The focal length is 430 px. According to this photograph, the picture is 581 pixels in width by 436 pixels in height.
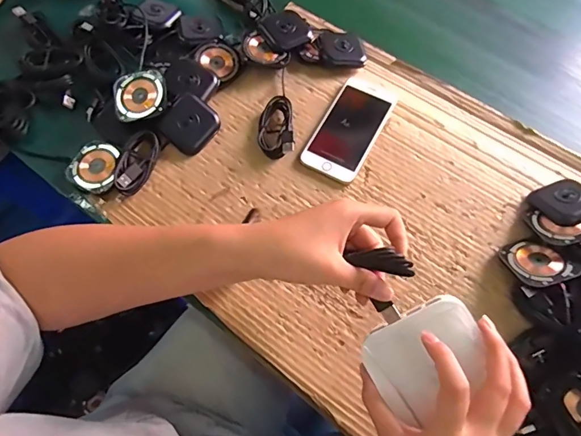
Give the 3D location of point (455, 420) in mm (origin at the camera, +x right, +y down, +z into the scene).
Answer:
(108, 133, 282)

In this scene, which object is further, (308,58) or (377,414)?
(308,58)

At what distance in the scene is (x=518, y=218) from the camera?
45.7cm

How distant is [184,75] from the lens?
50.2cm

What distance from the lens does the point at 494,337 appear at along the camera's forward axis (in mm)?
312

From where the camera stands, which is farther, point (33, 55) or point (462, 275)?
point (33, 55)

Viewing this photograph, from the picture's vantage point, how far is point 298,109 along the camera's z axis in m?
0.511

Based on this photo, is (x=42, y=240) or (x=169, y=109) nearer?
(x=42, y=240)

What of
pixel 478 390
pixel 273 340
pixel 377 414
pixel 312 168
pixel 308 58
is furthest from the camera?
pixel 308 58

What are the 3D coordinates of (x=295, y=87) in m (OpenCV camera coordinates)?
(0.006, -0.159, 0.524)

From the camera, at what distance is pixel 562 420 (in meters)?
0.358

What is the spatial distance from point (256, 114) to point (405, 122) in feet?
0.578

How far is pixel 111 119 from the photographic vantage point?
0.496 m

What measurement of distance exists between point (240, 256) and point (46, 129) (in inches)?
13.80

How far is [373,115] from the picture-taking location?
50.0 centimetres

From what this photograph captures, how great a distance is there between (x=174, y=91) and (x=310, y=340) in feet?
1.027

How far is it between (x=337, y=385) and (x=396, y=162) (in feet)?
0.811

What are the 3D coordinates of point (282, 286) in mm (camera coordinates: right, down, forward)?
(-8, 69, 434)

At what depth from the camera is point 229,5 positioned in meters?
0.597

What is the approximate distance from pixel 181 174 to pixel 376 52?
29.1 centimetres

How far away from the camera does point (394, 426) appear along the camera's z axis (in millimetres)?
319

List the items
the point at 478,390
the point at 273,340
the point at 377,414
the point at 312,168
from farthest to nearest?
the point at 312,168, the point at 273,340, the point at 377,414, the point at 478,390

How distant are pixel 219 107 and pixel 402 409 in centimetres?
37.5
